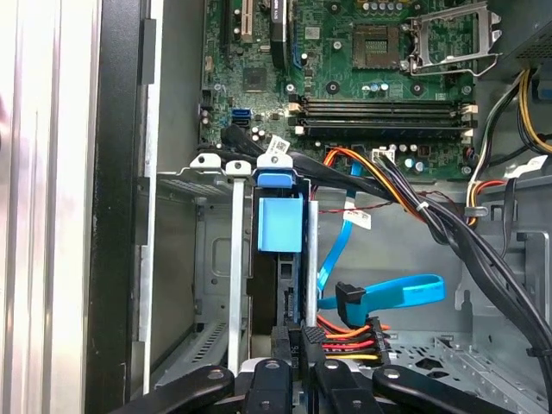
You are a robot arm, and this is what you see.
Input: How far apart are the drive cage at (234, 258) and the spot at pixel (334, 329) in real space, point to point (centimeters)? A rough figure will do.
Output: Around 9 cm.
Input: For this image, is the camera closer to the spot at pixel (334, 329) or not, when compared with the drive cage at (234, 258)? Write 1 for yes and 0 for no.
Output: 0
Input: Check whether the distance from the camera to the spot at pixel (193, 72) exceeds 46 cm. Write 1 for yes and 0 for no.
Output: 0
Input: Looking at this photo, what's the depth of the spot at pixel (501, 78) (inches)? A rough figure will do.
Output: Around 12 in.
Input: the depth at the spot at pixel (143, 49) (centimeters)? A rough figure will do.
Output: Around 16 cm.
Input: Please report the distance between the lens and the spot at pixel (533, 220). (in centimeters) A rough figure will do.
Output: Around 22 cm.
